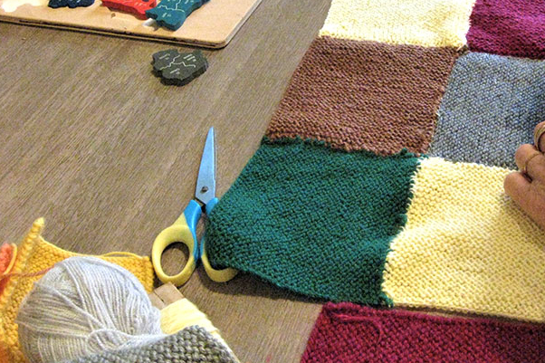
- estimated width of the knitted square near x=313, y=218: 15.1cm
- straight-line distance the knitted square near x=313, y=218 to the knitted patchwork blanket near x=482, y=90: 19.6cm
